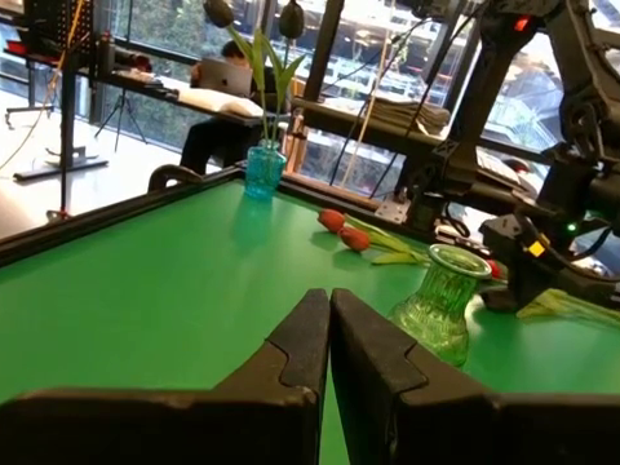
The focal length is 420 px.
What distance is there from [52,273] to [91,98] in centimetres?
416.5

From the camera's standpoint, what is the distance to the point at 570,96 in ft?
1.758

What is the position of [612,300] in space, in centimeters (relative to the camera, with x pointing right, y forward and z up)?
(51.3, 72.8, -11.6)

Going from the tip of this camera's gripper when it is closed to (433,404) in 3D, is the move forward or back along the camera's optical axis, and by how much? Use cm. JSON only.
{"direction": "back", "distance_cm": 6.1}

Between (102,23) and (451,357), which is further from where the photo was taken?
(102,23)

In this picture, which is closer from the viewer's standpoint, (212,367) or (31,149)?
(212,367)

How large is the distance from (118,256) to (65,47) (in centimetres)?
231.1

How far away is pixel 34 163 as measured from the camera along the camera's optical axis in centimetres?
305.1

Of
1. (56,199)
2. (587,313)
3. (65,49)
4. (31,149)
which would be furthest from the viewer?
(31,149)

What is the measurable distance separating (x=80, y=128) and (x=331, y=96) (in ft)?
11.396

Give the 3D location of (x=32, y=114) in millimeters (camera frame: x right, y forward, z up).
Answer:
(-2592, 3757, 1104)

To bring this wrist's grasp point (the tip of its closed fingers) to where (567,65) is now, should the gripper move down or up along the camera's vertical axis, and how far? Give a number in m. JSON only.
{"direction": "up", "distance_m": 0.234}

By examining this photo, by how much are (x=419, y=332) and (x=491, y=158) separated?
4.350 feet

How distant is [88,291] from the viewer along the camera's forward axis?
0.396 m

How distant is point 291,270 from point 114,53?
7.892 feet

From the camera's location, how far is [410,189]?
80.8cm

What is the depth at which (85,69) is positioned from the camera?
7.577 feet

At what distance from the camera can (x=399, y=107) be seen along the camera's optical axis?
1177mm

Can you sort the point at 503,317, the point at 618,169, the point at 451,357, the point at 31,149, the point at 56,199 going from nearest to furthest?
the point at 451,357, the point at 618,169, the point at 503,317, the point at 56,199, the point at 31,149

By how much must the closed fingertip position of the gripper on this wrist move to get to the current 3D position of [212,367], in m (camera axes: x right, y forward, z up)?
(-0.088, 0.240, -0.094)

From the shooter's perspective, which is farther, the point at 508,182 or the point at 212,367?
the point at 508,182

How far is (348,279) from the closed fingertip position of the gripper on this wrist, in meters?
0.464

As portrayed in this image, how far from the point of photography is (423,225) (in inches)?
30.53

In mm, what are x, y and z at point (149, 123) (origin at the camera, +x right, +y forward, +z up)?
(-1530, 3893, 1034)

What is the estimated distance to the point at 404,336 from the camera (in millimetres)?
78

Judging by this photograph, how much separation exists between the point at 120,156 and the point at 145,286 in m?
3.736

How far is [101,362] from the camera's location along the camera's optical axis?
320 millimetres
